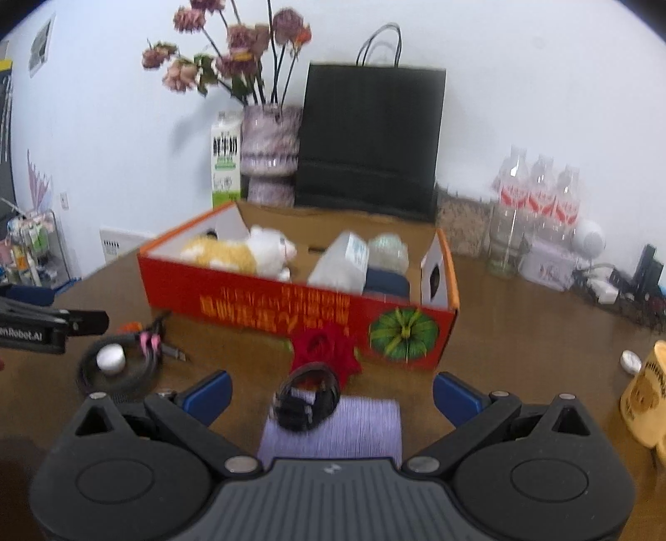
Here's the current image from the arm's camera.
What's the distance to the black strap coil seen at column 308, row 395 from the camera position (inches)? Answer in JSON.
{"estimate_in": 9.0}
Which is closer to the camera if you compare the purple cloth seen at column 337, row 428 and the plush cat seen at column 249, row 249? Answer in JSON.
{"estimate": "purple cloth"}
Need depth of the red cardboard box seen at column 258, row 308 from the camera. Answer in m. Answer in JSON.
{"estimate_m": 0.279}
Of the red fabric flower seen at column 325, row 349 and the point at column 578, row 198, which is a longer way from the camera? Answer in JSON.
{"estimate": "point at column 578, row 198"}
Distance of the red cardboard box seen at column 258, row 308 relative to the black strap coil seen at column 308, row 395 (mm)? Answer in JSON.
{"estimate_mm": 96}
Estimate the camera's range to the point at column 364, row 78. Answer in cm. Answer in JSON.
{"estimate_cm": 43.7}
